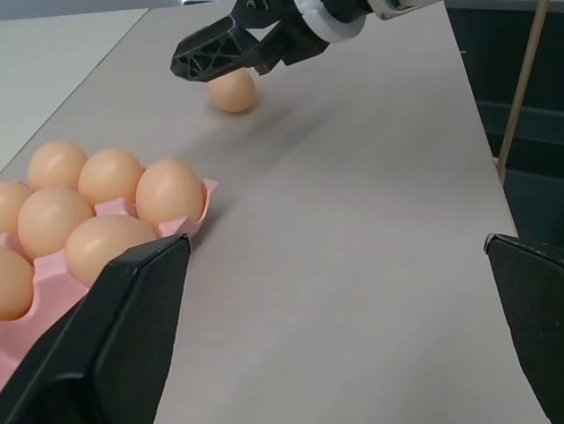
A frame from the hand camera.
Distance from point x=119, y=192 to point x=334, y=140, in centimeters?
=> Roughly 15.9 cm
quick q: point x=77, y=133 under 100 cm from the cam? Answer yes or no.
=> Yes
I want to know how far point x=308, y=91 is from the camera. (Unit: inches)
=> Roughly 15.7 in
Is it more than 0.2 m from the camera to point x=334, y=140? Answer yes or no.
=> Yes
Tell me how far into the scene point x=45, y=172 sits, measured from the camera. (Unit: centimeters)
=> Roughly 28.8 cm
